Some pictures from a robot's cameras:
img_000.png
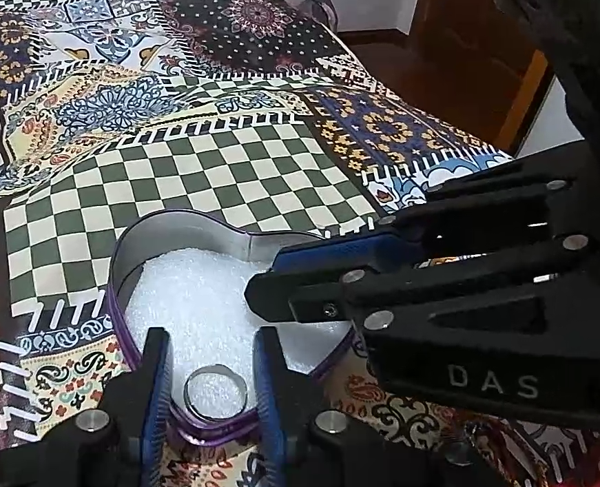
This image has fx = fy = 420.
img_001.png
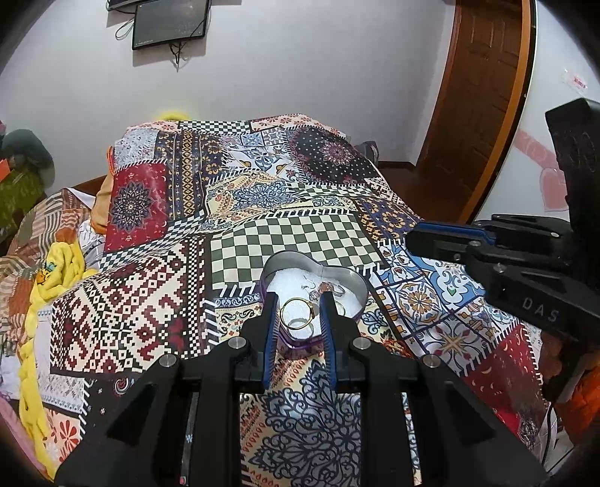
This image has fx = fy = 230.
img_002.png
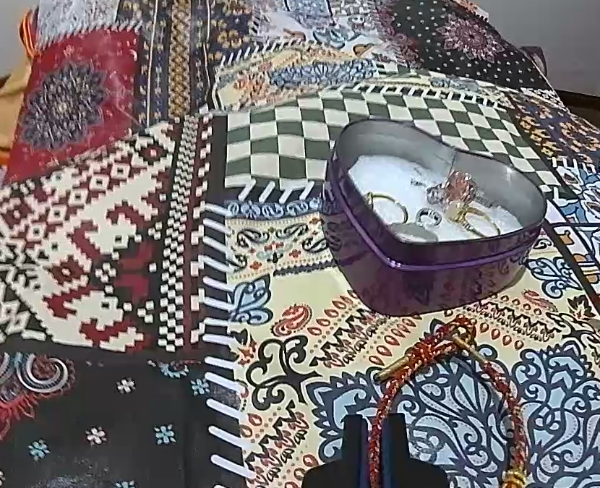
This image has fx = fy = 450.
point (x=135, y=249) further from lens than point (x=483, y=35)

No.

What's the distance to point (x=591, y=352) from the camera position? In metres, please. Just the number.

0.144

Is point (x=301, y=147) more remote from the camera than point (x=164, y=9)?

No.

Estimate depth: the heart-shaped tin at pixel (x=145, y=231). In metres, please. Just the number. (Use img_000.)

0.171

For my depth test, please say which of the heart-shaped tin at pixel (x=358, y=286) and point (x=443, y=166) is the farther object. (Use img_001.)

point (x=443, y=166)

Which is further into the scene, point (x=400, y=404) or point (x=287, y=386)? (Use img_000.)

point (x=400, y=404)

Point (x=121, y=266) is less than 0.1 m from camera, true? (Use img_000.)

No.

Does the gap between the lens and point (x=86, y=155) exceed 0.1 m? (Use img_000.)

Yes.

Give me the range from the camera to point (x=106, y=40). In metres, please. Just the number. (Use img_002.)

0.473

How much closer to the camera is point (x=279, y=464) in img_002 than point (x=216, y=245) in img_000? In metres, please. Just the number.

0.063

